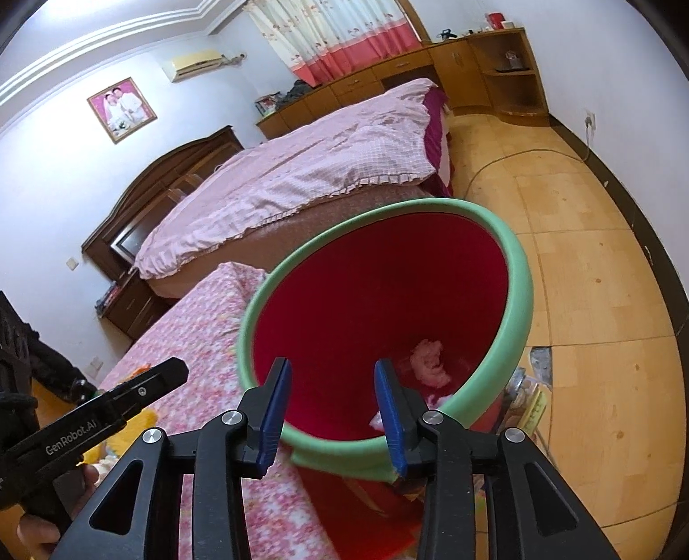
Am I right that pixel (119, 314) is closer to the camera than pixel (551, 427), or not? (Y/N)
N
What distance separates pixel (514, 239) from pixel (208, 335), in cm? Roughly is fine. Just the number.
33
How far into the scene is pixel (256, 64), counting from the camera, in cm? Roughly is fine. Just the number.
273
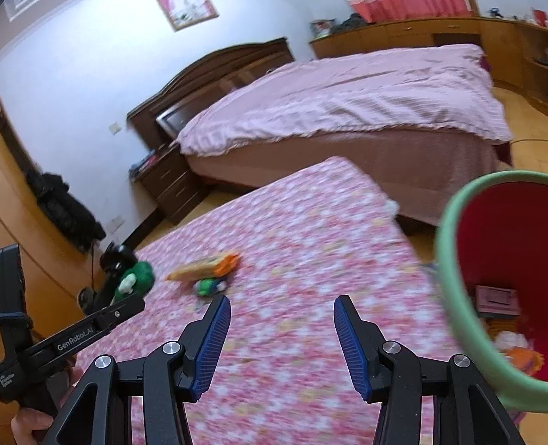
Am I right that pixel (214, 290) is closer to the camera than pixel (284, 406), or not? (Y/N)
N
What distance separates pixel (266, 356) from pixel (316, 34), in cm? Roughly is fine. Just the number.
390
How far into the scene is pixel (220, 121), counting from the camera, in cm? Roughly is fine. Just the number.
153
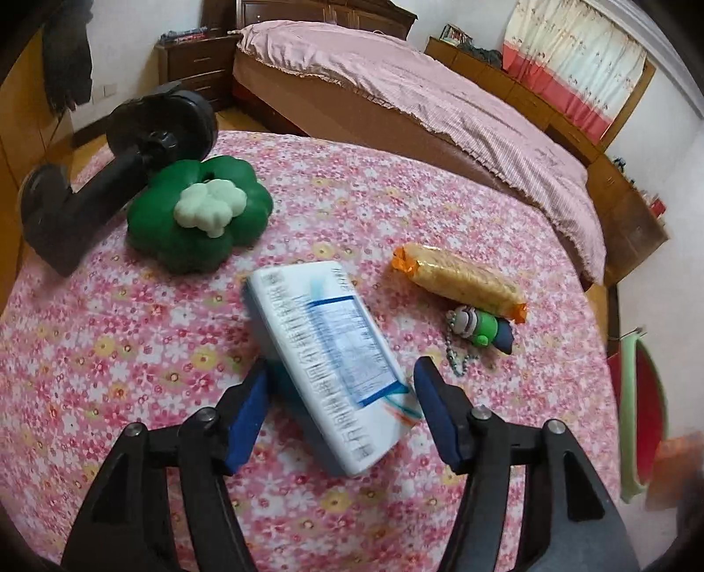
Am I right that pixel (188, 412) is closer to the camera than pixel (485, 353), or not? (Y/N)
Y
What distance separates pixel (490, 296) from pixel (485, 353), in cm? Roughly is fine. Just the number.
4
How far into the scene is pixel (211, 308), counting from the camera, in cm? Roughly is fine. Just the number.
13
